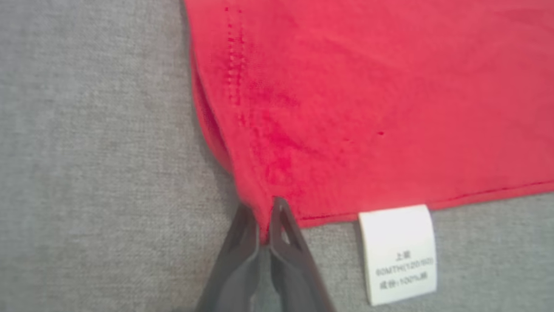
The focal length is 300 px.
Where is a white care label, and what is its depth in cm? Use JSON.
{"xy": [397, 229], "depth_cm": 10.4}
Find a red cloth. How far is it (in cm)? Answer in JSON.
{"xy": [429, 78], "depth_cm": 12.7}
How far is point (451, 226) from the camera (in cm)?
11.2
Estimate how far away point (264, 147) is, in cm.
10.2
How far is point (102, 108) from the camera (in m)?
0.096
